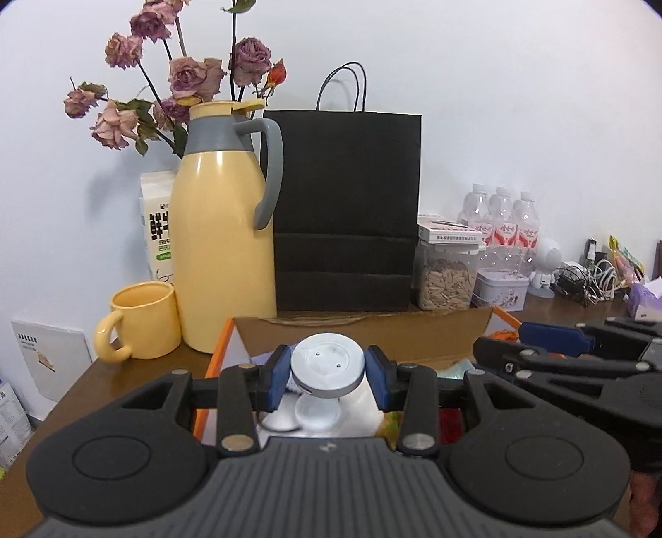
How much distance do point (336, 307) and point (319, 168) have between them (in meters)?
0.229

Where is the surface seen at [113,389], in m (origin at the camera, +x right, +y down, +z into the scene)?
(-0.252, 0.131, 0.278)

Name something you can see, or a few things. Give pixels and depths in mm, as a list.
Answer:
- round white disc-topped gadget (327, 364): 141 mm
- yellow mug (142, 320): 328 mm
- cardboard box (364, 331): 343 mm
- yellow thermos jug (223, 240): 333 mm

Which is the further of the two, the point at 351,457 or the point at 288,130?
the point at 288,130

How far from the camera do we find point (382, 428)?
0.586 ft

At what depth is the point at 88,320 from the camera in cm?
63.8

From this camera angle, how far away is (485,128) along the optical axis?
53.5 cm

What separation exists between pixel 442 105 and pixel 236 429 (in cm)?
64.1

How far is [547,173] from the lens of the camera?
1.849 ft

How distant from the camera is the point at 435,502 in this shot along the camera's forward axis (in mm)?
41

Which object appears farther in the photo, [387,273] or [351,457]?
[387,273]

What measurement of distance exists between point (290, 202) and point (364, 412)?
36.0cm

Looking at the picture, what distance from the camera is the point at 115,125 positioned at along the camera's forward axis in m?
0.303

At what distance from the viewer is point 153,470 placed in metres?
0.044

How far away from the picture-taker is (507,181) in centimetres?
57.2

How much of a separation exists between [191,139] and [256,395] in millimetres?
337

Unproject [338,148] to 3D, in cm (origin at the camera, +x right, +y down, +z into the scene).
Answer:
(1.4, -19.8, 45.0)

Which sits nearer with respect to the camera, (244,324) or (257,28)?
(244,324)
